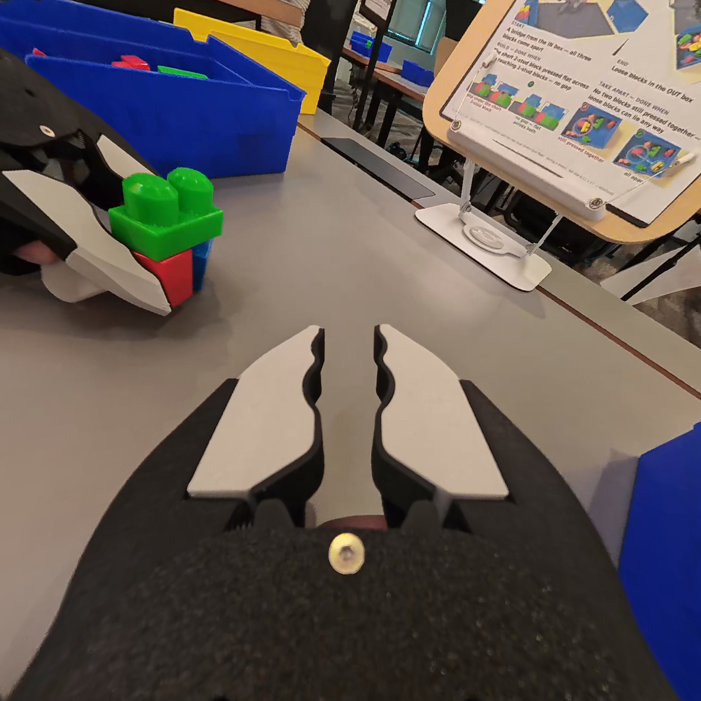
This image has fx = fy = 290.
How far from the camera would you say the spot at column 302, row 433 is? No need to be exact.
Maybe 8 centimetres.
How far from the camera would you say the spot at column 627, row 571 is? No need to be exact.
Maybe 19 centimetres.
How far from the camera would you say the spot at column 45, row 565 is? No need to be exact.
Maybe 13 centimetres.
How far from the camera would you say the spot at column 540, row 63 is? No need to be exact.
Maybe 35 centimetres.
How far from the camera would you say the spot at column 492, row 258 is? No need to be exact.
Maybe 47 centimetres.
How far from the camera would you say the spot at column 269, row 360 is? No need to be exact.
Maybe 10 centimetres.
